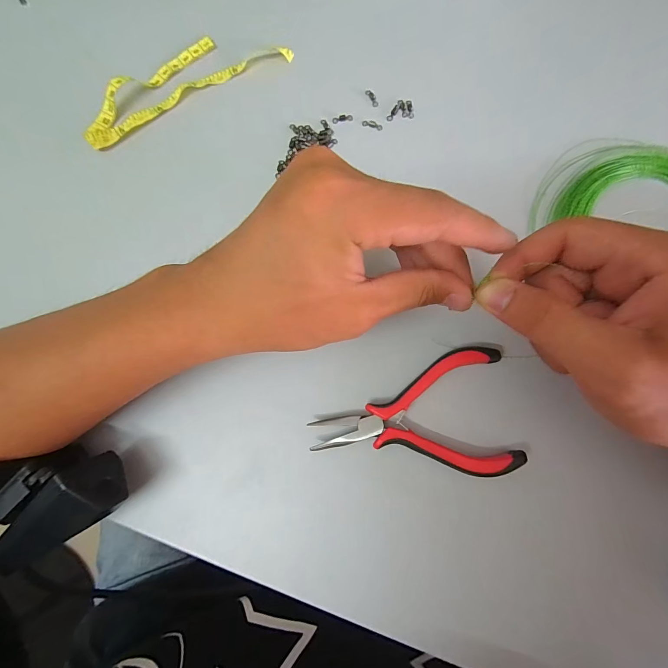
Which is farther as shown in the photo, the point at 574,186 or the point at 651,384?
the point at 574,186

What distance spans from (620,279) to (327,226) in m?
0.129

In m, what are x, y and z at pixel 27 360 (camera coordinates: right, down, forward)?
(-0.133, 0.011, 0.149)

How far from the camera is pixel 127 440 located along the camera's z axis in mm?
208

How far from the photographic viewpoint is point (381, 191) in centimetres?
12.3

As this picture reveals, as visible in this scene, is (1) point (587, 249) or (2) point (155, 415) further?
(2) point (155, 415)

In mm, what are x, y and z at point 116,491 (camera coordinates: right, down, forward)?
(-112, 81, 177)

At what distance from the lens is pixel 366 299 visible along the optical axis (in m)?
0.152

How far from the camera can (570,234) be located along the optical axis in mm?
154

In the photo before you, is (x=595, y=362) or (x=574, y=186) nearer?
(x=595, y=362)

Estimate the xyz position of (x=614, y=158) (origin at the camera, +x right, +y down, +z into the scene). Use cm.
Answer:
(19.3, -12.1, 23.7)

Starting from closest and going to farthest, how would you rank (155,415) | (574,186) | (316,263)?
(316,263) < (155,415) < (574,186)

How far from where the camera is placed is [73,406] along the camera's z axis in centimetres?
15.8

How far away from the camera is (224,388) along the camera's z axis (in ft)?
0.722

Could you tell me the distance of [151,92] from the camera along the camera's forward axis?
25.8 cm

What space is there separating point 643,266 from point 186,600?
0.412 metres

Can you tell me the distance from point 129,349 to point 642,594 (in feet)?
1.019

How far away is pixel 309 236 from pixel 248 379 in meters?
0.130

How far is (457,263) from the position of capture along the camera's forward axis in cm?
16.7

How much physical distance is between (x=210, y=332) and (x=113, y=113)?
220 millimetres

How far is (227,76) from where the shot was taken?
0.262 m

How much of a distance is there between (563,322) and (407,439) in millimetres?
101

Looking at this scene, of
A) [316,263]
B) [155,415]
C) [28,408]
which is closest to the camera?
[316,263]
